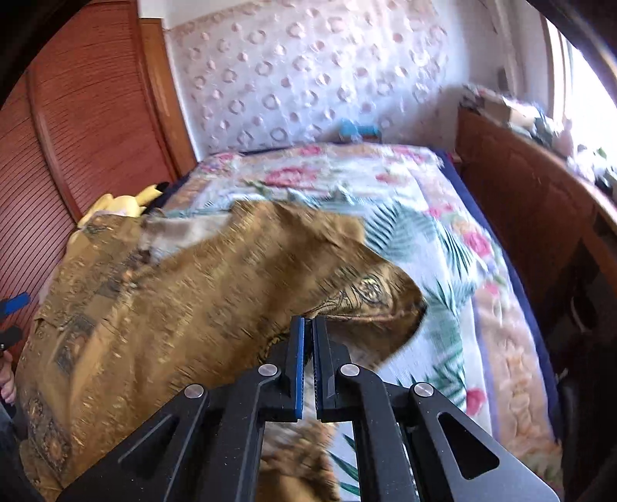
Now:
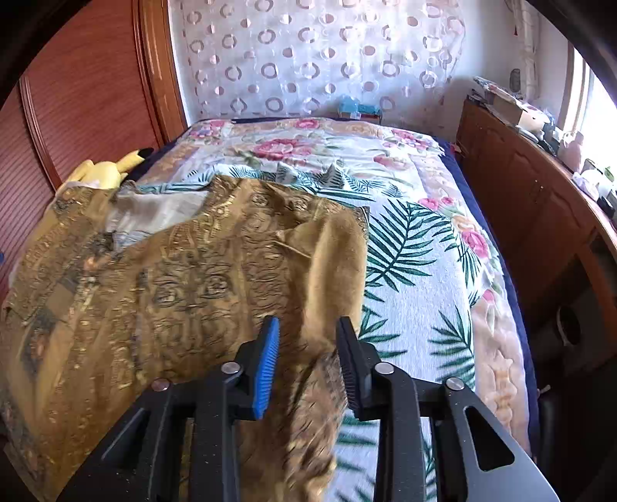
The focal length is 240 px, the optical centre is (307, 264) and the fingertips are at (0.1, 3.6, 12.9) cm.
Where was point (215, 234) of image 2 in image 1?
[239, 245]
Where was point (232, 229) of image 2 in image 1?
[253, 241]
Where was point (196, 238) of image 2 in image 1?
[224, 248]
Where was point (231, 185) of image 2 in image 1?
[249, 207]
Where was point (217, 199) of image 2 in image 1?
[238, 218]
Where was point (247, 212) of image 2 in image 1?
[265, 227]
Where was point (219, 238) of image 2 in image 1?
[243, 248]
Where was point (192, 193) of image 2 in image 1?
[215, 215]
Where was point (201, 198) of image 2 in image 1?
[225, 218]
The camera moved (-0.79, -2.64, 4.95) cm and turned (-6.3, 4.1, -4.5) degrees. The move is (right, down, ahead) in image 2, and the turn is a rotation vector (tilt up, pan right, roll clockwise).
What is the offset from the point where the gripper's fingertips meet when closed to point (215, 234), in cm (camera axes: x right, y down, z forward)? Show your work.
In image 1: (239, 245)
Lens distortion: too large to triangulate
Depth by eye: about 18.0 cm
Right of the camera: about -7.3 cm
Down from the camera: about -2.4 cm
From the fingertips = (right, down, depth) - fingertips = (-7.3, -2.4, 18.0) - (0.1, 3.6, 12.9) = (-7.4, -6.0, 5.1) cm
Would the fingertips close on that exact spot? no
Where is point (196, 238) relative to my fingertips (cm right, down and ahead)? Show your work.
In image 1: (224, 248)
Lens distortion: too large to triangulate
Depth by eye: about 17.7 cm
Right of the camera: about -8.9 cm
Down from the camera: about -2.1 cm
From the fingertips = (right, down, depth) - fingertips = (-8.9, -2.1, 17.7) - (0.1, 3.6, 12.9) = (-9.0, -5.7, 4.8) cm
Would the fingertips close on that exact spot? no
